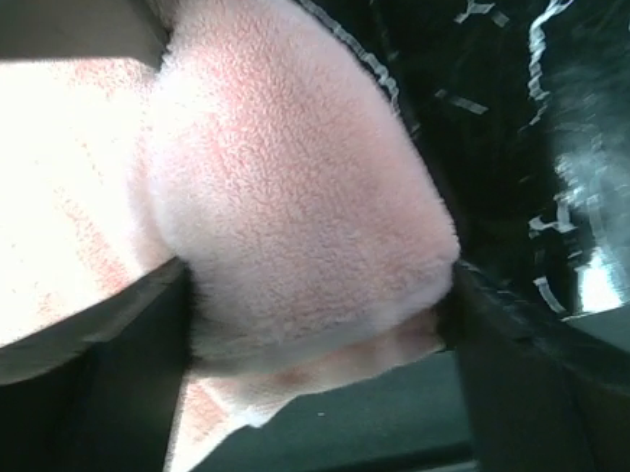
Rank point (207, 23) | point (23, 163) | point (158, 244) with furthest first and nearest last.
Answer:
1. point (23, 163)
2. point (158, 244)
3. point (207, 23)

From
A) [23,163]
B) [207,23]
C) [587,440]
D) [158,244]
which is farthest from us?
[23,163]

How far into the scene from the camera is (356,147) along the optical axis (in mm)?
121

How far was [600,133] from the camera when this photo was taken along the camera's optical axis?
0.148 meters

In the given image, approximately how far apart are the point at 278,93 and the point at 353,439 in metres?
0.114

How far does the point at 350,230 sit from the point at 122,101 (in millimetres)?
70

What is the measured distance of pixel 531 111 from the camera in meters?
0.153

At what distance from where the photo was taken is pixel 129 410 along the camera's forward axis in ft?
0.339

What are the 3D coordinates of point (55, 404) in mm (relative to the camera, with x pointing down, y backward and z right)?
(22, -76, -34)

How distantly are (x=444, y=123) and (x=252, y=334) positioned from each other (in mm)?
81

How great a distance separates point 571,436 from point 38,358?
0.252ft

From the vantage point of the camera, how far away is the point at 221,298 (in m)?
0.130

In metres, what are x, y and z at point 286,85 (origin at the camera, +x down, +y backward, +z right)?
(-0.032, -0.119, -0.006)

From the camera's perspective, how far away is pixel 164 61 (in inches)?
4.83

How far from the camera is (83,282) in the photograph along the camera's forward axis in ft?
0.581

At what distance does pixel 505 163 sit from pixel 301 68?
2.73 inches

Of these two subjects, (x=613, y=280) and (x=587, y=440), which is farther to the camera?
(x=613, y=280)

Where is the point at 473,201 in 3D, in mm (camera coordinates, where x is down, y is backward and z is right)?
(-10, -160, 45)

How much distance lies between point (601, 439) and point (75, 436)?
0.071 m

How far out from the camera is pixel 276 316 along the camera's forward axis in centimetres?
12.5

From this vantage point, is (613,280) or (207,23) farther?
(613,280)

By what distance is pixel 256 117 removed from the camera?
120 mm

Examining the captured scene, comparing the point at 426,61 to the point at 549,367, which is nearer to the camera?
the point at 549,367
